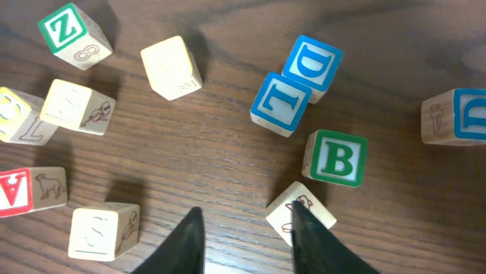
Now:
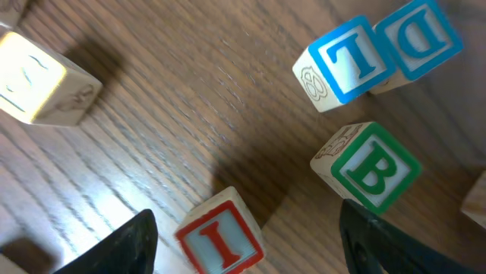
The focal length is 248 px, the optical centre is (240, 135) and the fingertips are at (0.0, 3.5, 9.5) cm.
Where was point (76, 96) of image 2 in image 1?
[129, 224]
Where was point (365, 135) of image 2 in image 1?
[318, 141]
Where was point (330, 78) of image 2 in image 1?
[276, 121]
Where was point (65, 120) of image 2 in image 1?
[130, 243]
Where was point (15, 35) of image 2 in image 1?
[77, 210]
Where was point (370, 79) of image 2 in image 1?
[300, 105]
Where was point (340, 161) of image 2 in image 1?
[314, 166]
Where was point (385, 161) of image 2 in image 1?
[341, 149]
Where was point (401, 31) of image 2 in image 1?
[299, 66]
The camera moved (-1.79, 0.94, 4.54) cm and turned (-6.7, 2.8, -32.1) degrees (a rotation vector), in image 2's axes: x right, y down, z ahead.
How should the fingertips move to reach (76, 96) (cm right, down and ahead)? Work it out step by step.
In image 1: (129, 224)
Lens distortion: small
Corrected for the turn = (129, 224) rotated by (6.7, -2.8, 32.1) degrees = (94, 120)
Shift in y = 120 - 96 = 24 px
Pixels from centre = 120 - 135 = -15 px
Depth = (focal length * move down - pixels from centre * move ahead) / shift = (248 * 0.94 - (-15) * 4.54) / 24 = (233.12 - (-68.1)) / 24 = 301.22 / 24 = 12.6 cm
Right of the camera = (x - centre x) * depth / focal length = (76 - 240) * 12.6 / 248 = -8.3 cm
Down from the camera = (y - centre y) * depth / focal length = (96 - 135) * 12.6 / 248 = -2.0 cm
From the fingertips = (right, down, depth) - fingertips = (-8.3, -2.0, 12.6) - (0.0, 3.5, 9.5) = (-8.3, -5.5, 3.1) cm
Between the fingers? no
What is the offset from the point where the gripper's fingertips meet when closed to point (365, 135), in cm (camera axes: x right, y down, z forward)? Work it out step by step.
In image 1: (318, 141)
Lens distortion: small
Corrected for the turn = (318, 141) rotated by (6.7, -2.8, 32.1) degrees = (298, 150)
Shift in x = 298 - 365 = -67 px
Pixels from centre = 298 - 240 = 58 px
Depth = (focal length * move right - pixels from centre * move ahead) / shift = (248 * (-1.79) - 58 * 4.54) / (-67) = (-443.92 - 263.32) / (-67) = -707.24 / (-67) = 10.6 cm
Right of the camera = (x - centre x) * depth / focal length = (365 - 240) * 10.6 / 248 = 5.3 cm
Down from the camera = (y - centre y) * depth / focal length = (135 - 135) * 10.6 / 248 = 0.0 cm
From the fingertips = (right, down, depth) - fingertips = (5.3, 0.0, 10.6) - (0.0, 3.5, 9.5) = (5.3, -3.5, 1.1) cm
Between the fingers? no
